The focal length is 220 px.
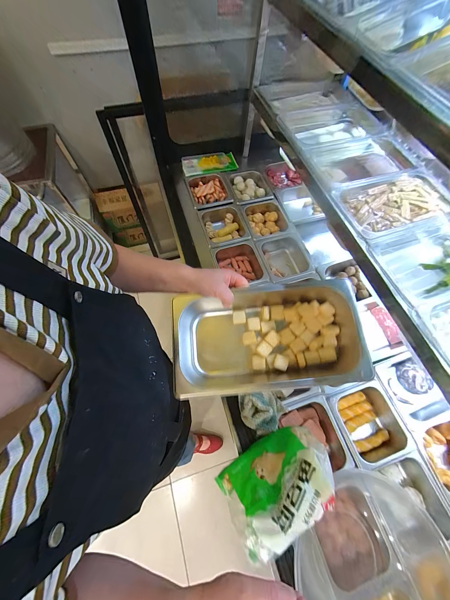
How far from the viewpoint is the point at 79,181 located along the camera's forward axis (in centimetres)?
133.7

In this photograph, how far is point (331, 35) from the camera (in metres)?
0.45

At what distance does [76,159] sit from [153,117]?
725 millimetres

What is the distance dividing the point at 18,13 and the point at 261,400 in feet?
4.98

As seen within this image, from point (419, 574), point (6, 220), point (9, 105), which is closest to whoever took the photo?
point (6, 220)

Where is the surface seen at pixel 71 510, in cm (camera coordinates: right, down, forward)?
(-12.7, 17.4, 18.1)

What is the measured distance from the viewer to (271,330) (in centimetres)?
41.2

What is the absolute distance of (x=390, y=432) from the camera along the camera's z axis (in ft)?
1.93

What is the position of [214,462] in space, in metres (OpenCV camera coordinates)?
(-0.059, 0.875, 1.182)

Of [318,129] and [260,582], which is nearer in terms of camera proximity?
[260,582]

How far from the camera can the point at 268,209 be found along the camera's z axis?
2.933 feet

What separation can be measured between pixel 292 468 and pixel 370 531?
33.4cm

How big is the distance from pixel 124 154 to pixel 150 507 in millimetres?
1726

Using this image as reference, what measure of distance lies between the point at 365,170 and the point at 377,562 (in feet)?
3.36

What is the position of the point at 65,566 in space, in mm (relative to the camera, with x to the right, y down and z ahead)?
(-134, 224, 184)

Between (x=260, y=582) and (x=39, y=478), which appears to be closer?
(x=39, y=478)

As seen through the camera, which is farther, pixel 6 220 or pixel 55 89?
pixel 55 89

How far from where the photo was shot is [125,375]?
0.27 meters

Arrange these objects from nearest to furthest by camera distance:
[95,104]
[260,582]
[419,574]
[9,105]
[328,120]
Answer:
[260,582], [419,574], [328,120], [95,104], [9,105]

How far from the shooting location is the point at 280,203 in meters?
0.90

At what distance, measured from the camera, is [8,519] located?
5.91 inches

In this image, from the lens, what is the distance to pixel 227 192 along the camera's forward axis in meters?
0.90

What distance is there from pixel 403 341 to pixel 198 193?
907 millimetres
